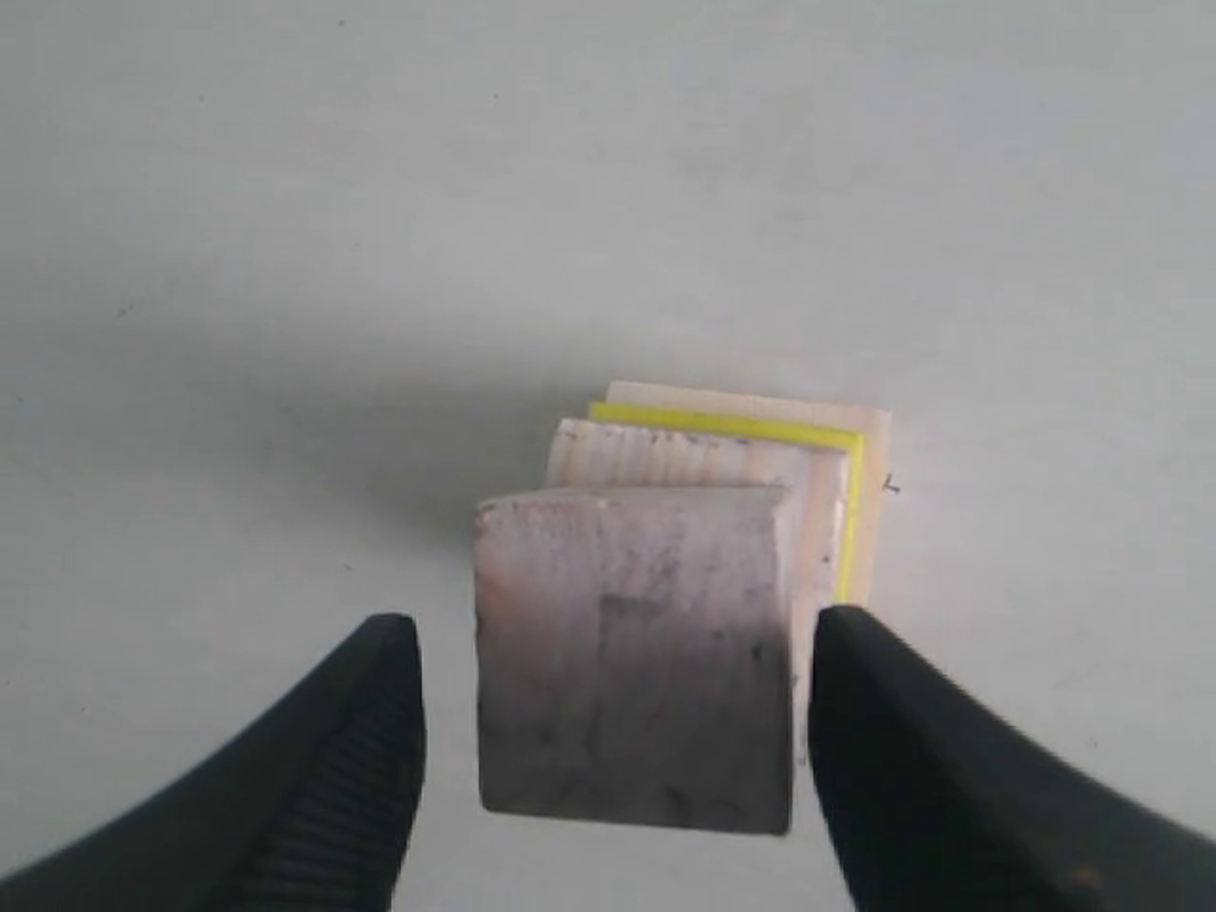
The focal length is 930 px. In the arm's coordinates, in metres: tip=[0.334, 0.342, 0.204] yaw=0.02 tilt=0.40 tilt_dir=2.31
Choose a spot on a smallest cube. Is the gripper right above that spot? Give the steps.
Smallest cube: pixel (635, 656)
Going straight down, the gripper lands at: (617, 683)
Error right in the image ≈ 0.002 m
Error up in the image ≈ 0.004 m
Image right, in the arm's axes = (cos(yaw), sin(yaw)) = (cos(0.02), sin(0.02)) = (1.000, 0.020)
Image up, in the arm's axes = (-sin(yaw), cos(yaw)) = (-0.020, 1.000)
Move = error right * image right + error up * image up = 0.002 * (1.000, 0.020) + 0.004 * (-0.020, 1.000) = (0.002, 0.004) m
New position = tip + move = (0.334, 0.342) + (0.002, 0.004) = (0.336, 0.346) m
Length of the move = sqrt(0.002^2 + 0.004^2) = 0.004 m
Lined up (within 0.02 m)? 0.004 < 0.02, so yes
